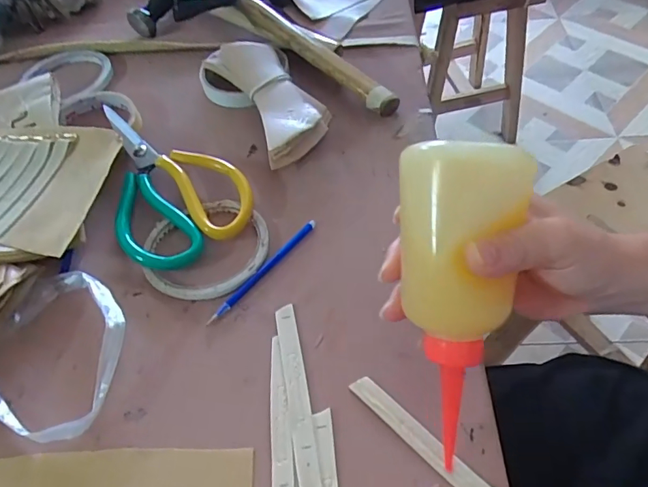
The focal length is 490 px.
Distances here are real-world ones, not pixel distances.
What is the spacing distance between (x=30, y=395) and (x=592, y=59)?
5.457 ft

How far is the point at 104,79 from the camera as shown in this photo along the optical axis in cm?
49.2

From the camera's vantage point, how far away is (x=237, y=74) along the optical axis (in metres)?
0.45

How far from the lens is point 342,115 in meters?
0.44

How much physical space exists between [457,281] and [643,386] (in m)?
0.26

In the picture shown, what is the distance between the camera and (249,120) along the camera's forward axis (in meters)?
0.45

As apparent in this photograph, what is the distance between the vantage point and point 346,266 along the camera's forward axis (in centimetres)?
35.0

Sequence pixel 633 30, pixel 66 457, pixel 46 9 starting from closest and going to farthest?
pixel 66 457
pixel 46 9
pixel 633 30

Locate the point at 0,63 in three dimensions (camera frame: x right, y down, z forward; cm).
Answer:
(-35.0, -19.4, 52.8)

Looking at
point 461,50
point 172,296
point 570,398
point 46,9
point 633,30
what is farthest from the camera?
point 633,30

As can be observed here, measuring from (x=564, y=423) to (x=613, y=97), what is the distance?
1306 millimetres

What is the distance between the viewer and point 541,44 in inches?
60.44

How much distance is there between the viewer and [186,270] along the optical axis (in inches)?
13.89

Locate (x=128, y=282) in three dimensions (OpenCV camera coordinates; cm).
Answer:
(-14.3, 2.8, 35.8)

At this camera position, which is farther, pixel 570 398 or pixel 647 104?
pixel 647 104

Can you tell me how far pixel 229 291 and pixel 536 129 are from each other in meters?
1.23

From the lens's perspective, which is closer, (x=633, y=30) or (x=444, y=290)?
(x=444, y=290)

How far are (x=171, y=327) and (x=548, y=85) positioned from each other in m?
1.43

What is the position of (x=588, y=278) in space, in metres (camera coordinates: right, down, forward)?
(0.137, 0.018, 0.251)

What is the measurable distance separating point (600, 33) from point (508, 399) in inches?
61.65

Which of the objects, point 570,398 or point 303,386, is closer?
point 303,386

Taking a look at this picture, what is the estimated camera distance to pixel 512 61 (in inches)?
45.56

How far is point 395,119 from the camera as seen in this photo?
429 mm
